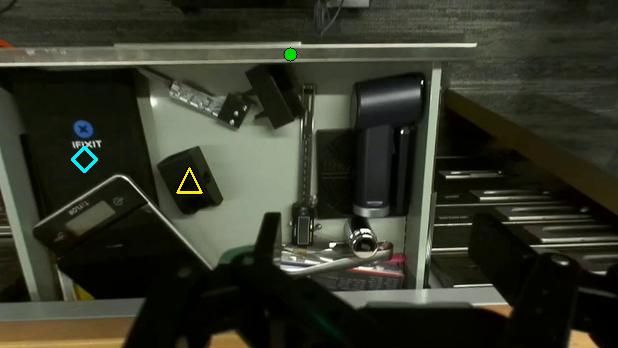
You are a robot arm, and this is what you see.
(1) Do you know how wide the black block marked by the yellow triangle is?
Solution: Approx. 5.5cm
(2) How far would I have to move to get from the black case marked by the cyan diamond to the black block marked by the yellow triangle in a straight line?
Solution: Approx. 13.2cm
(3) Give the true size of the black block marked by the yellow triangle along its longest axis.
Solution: Approx. 7.9cm
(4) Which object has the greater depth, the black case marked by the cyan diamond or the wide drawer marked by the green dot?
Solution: The black case
